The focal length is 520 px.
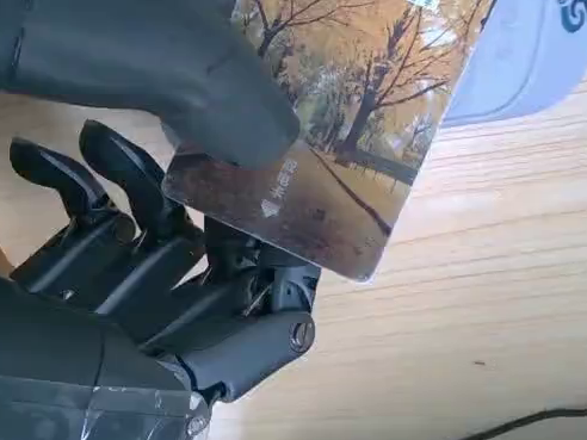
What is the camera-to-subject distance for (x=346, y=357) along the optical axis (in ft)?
0.903

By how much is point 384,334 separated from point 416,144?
6.25 inches

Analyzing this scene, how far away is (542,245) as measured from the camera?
22.7cm

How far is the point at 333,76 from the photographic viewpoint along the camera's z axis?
12.5 centimetres

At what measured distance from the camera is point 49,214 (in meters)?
0.232

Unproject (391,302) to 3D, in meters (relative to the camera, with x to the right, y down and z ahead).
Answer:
(0.047, 0.039, 0.250)

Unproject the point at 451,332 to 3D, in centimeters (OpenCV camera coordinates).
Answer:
(7.9, 5.6, 26.4)

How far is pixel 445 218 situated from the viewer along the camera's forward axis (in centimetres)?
21.8

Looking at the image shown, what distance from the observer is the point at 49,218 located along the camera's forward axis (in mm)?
234

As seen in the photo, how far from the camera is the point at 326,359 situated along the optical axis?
0.905 feet

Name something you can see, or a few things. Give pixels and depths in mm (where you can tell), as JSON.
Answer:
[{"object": "card", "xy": [347, 103], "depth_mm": 125}, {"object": "sensor", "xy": [539, 30]}]

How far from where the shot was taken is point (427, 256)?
23.2 cm
